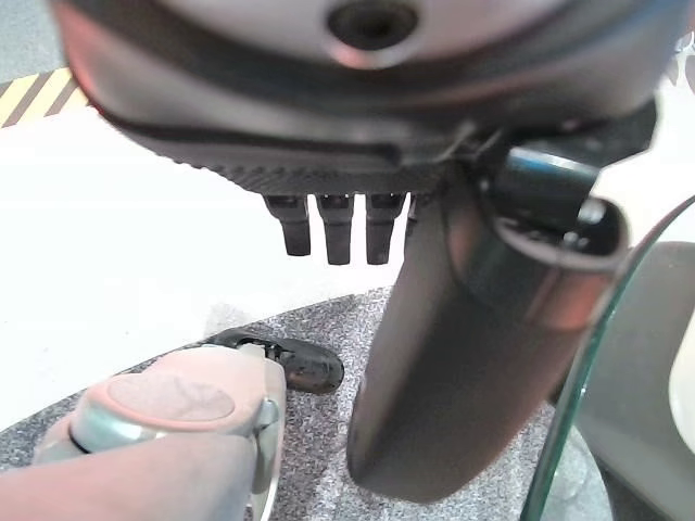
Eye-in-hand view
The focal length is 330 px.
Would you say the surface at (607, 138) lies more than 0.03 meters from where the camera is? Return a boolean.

true

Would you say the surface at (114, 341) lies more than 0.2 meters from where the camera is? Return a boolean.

true

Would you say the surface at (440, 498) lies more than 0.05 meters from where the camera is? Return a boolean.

true

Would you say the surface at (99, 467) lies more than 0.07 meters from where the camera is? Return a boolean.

true

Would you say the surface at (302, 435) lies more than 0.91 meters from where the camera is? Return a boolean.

false

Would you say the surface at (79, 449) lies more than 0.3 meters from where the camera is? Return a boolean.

false

